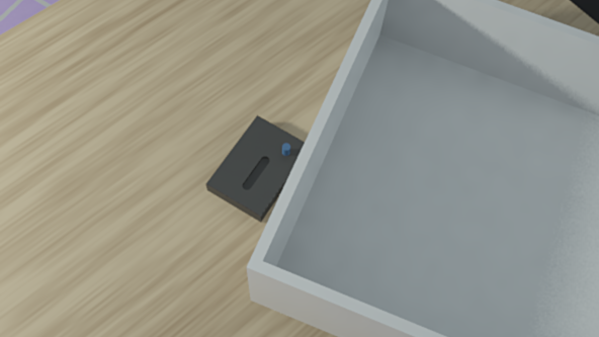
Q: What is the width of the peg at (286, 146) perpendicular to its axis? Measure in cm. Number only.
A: 0.5
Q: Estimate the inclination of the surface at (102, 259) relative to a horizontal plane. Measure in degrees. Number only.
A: 0
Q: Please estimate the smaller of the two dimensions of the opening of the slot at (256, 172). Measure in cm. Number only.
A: 0.6
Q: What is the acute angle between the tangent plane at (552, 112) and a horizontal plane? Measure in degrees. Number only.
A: 0
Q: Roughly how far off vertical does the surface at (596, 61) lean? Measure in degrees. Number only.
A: 0
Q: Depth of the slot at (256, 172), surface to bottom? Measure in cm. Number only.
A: 0.3
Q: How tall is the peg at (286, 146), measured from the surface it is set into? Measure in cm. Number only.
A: 0.8
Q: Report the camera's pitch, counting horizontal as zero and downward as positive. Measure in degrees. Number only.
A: 65
